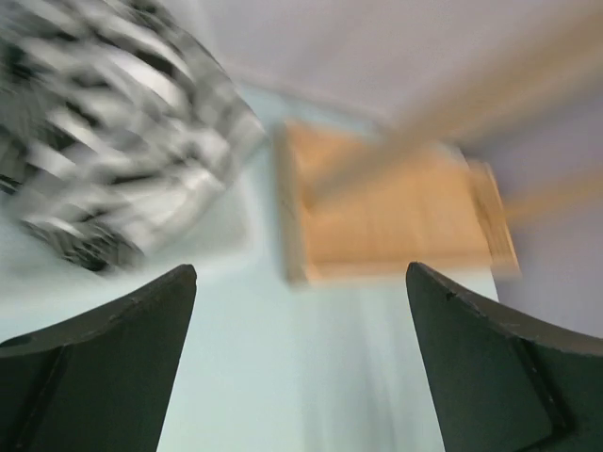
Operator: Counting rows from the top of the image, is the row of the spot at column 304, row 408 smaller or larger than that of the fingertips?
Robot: larger
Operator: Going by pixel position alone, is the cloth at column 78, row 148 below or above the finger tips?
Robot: above
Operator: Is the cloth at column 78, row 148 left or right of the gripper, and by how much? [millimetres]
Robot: left 194 mm
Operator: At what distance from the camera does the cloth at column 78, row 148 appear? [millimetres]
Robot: approximately 317 mm
